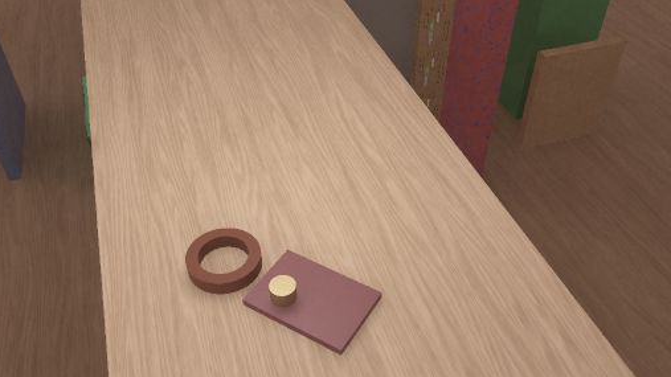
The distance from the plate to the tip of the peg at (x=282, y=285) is 25 mm.
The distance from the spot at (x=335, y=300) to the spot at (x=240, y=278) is 141 mm.
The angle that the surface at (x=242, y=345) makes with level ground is 0°.
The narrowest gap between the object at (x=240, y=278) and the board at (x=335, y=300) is 13 mm.
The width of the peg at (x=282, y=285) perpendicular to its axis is 38 mm.
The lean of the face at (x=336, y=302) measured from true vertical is 90°.
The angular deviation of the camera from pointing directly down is 48°.
